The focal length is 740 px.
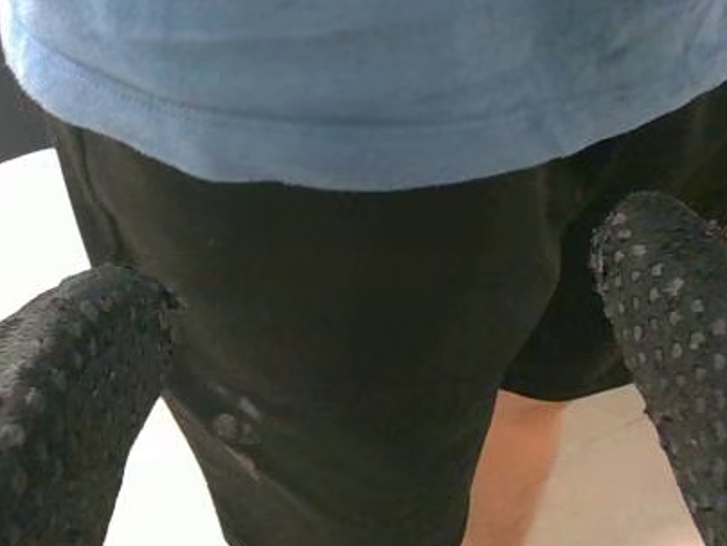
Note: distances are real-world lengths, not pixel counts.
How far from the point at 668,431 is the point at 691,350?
0.45 inches

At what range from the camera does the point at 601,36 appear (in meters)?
0.185

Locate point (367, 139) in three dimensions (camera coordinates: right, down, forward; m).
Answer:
(0.001, -0.033, 0.178)

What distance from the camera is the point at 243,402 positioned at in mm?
254

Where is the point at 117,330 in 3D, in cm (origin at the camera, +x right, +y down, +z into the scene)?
(-3.0, 0.7, 8.8)

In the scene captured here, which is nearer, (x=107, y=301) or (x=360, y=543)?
(x=107, y=301)

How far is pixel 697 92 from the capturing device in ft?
0.733

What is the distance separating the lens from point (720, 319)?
0.078 metres

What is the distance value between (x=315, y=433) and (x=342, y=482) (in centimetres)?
3.4

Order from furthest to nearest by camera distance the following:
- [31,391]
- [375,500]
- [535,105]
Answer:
[375,500], [535,105], [31,391]

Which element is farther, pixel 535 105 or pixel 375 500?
pixel 375 500

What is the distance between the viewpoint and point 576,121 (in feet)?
0.649

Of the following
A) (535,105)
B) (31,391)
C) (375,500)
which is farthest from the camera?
(375,500)

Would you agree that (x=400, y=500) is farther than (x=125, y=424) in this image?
Yes

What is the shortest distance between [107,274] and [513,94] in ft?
0.403

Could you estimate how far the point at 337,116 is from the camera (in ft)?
0.565

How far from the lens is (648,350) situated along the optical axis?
0.091 metres

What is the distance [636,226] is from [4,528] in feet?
0.261

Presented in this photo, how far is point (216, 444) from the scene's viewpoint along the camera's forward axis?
284mm

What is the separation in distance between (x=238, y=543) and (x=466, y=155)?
24.1cm

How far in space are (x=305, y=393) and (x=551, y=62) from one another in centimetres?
13.0

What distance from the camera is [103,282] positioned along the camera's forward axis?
0.298 ft

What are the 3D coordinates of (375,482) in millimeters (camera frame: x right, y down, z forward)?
(4, 80, 288)
